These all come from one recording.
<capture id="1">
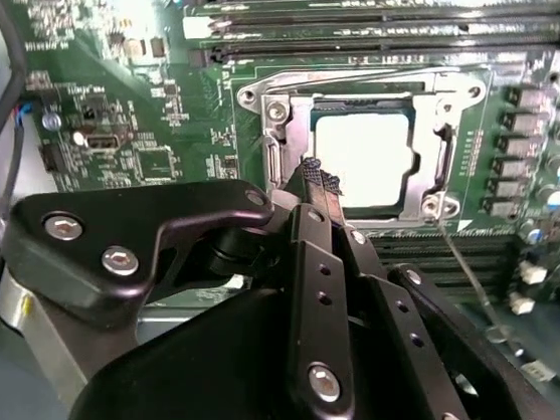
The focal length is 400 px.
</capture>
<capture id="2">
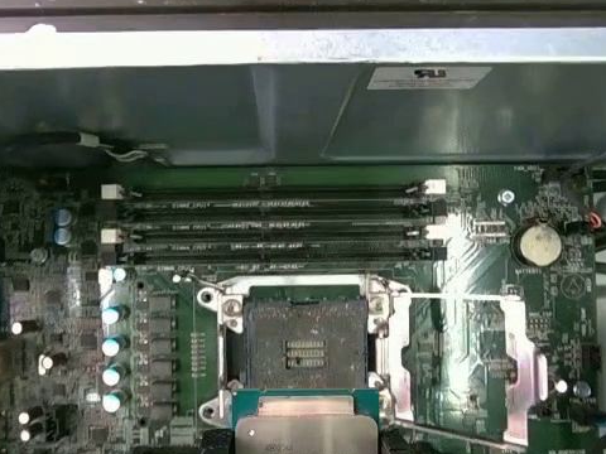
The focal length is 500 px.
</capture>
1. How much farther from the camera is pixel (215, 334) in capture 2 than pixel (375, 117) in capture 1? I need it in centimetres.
7.3 cm
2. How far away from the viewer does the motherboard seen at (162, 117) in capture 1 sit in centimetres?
17.4 cm
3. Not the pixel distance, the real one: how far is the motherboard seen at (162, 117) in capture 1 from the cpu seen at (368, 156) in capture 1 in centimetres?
9.1 cm
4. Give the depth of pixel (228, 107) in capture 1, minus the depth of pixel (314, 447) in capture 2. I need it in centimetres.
2.7 cm
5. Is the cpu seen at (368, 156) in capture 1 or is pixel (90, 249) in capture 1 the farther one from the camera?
the cpu seen at (368, 156) in capture 1
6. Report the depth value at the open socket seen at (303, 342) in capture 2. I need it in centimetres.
23.7 cm
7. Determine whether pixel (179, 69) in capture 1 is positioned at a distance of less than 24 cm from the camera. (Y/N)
Y
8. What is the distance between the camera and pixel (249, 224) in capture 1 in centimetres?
10.7 cm
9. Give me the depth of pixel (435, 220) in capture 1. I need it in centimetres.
19.4 cm
